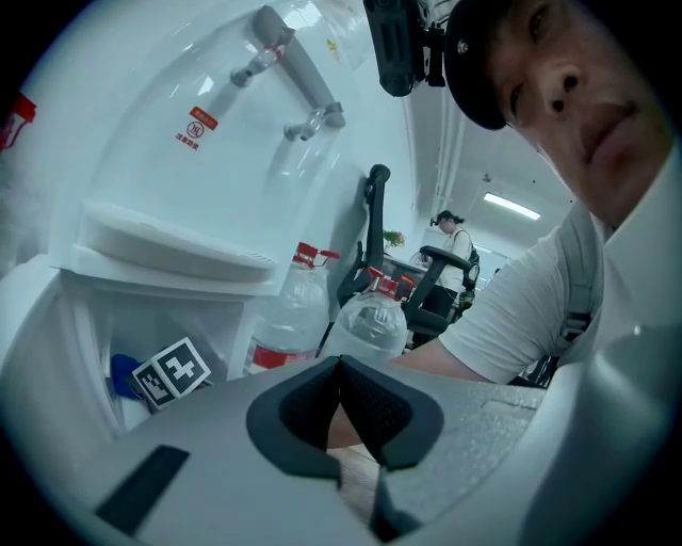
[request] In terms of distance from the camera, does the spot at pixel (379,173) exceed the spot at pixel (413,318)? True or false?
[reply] true
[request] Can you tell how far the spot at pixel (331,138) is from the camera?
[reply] The distance between the camera and the spot at pixel (331,138) comes out to 24.3cm.
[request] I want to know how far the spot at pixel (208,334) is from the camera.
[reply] The camera sees the spot at pixel (208,334) at a depth of 23.5cm.
